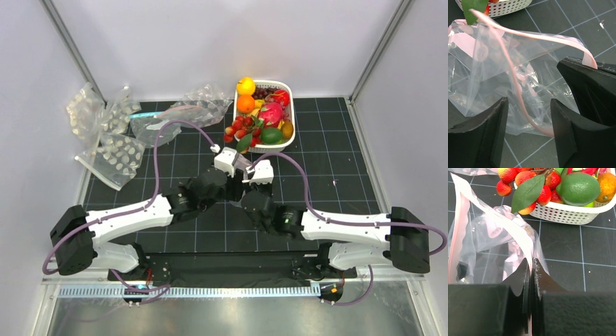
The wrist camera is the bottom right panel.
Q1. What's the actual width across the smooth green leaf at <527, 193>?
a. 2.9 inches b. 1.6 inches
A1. b

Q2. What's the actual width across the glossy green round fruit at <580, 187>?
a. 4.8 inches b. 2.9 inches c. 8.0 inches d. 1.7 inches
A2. b

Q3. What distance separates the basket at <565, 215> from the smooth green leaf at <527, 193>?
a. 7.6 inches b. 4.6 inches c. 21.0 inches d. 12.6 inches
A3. b

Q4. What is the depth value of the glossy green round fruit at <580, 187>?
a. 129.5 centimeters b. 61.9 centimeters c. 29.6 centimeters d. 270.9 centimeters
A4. c

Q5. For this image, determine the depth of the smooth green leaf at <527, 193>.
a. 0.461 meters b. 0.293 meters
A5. b

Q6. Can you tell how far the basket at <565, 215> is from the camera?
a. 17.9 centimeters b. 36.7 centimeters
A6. b

